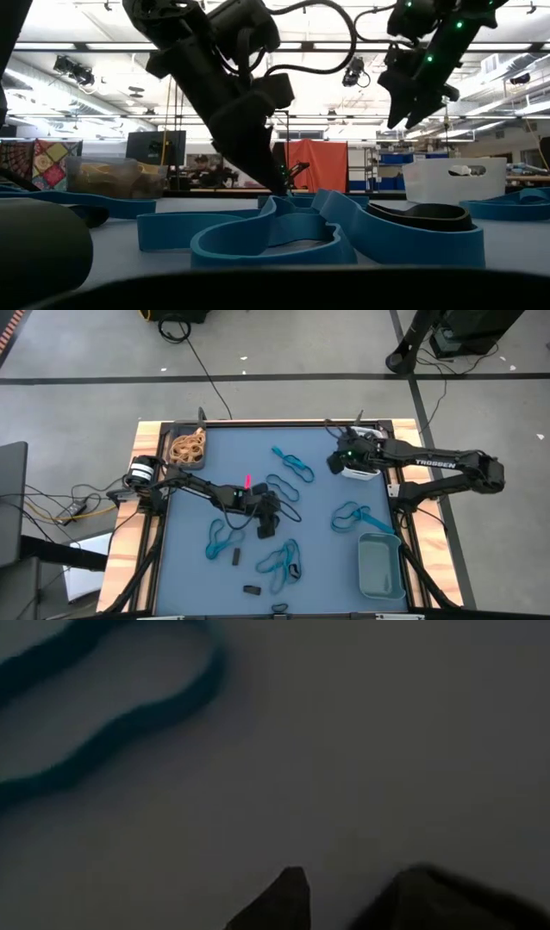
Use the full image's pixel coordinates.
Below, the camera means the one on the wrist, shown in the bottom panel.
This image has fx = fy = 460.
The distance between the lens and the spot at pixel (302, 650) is sixteen centimetres.
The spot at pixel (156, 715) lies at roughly fifteen centimetres from the camera.
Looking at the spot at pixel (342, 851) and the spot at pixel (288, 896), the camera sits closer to the spot at pixel (288, 896).
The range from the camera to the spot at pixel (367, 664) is fifteen centimetres.
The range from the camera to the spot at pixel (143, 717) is fourteen centimetres.
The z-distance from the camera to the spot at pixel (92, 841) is fourteen centimetres.
